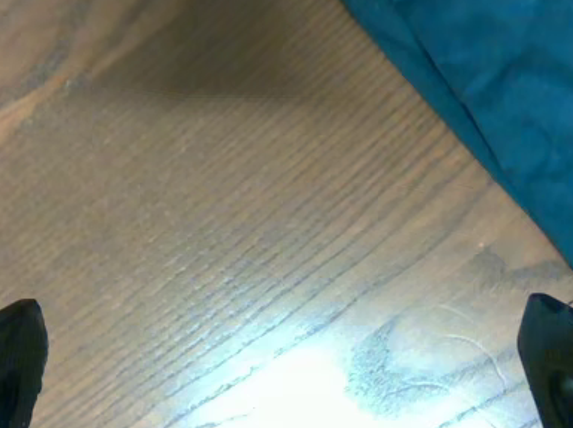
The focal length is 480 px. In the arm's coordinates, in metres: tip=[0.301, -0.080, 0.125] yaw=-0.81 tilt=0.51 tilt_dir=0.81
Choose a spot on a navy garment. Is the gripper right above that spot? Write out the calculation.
Navy garment: at (558, 9)
Where the gripper would land: (288, 258)
Error right in the image ≈ 0.129 m
Error up in the image ≈ 0.119 m
Image right, in the arm's axes = (cos(yaw), sin(yaw)) = (cos(-0.81), sin(-0.81)) = (0.689, -0.724)
Image up, in the arm's axes = (-sin(yaw), cos(yaw)) = (0.724, 0.689)
Move = error right × image right + error up × image up = 0.129 × (0.689, -0.724) + 0.119 × (0.724, 0.689) = (0.175, -0.011) m
Goal = tip + move = (0.301, -0.080) + (0.175, -0.011) = (0.476, -0.091) m
Distance to move = √(0.175² + (-0.011)²) = 0.175 m
Lined up (within 0.02 m)? 0.175 ≥ 0.02, so no
